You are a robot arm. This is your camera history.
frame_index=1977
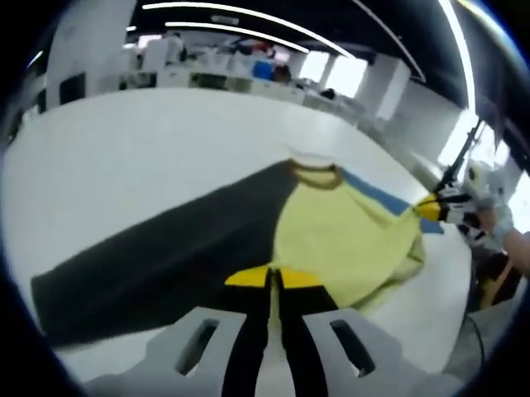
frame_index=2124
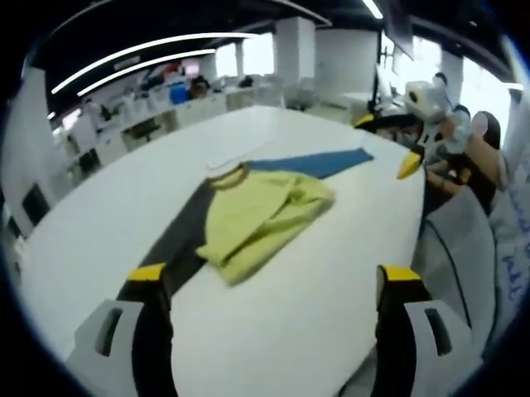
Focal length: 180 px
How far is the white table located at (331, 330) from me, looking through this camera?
184 millimeters
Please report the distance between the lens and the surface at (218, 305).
222 millimeters
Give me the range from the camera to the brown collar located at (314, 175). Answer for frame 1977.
331 millimeters
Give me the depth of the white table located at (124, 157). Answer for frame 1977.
211 millimeters
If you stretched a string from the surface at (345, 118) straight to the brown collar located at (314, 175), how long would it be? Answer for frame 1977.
2495 millimeters
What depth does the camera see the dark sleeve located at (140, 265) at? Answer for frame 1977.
117 millimeters
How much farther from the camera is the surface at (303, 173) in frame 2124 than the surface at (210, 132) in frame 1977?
135 millimeters
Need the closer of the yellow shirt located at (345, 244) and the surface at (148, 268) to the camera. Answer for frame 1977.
the surface at (148, 268)
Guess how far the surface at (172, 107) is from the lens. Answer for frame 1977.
419 millimeters
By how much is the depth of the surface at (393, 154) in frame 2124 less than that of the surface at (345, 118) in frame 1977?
1722 millimeters
